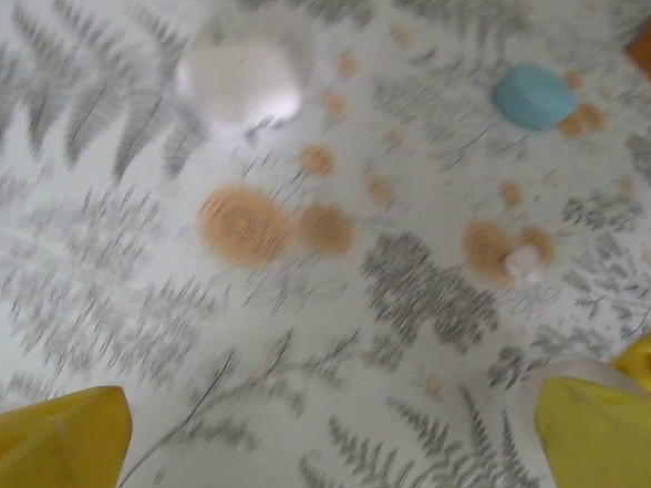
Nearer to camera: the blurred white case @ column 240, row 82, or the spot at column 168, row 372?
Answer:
the spot at column 168, row 372
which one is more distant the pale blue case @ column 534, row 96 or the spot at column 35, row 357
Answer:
the pale blue case @ column 534, row 96
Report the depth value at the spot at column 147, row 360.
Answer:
16.0 cm
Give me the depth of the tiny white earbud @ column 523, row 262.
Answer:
24.7 cm
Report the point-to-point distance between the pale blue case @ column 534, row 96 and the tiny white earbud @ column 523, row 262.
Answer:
12.5 cm
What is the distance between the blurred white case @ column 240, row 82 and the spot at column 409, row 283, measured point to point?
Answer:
12.8 cm
